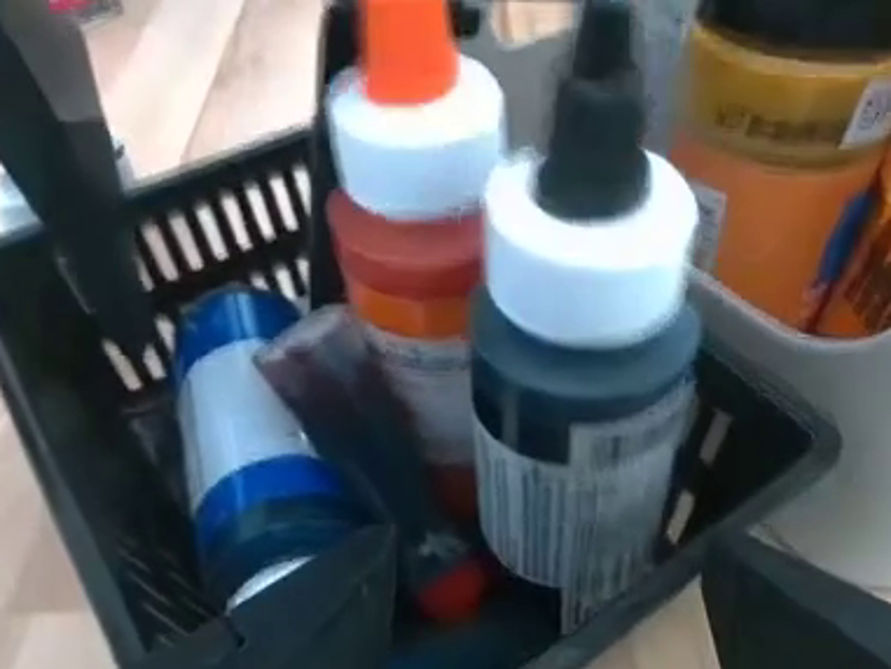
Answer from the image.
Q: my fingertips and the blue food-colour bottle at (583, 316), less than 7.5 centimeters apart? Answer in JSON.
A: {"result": true}
